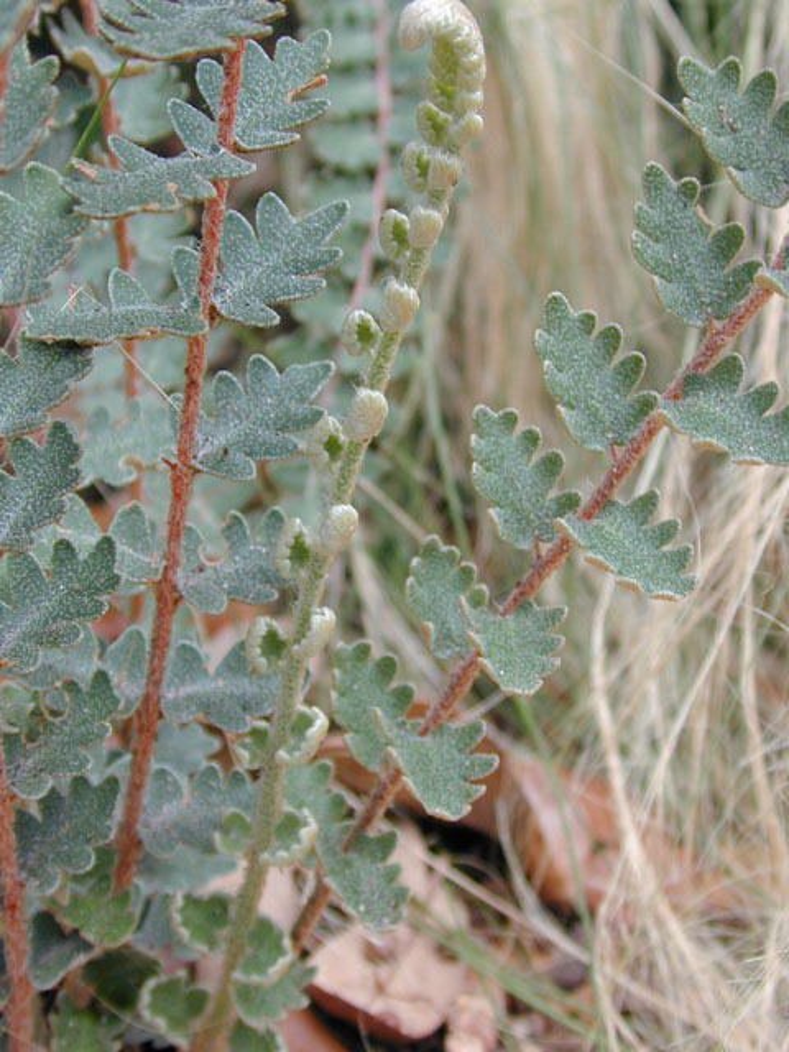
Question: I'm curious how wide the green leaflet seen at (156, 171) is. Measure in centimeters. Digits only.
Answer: 1.3

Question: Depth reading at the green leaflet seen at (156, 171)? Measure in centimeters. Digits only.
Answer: 20.4

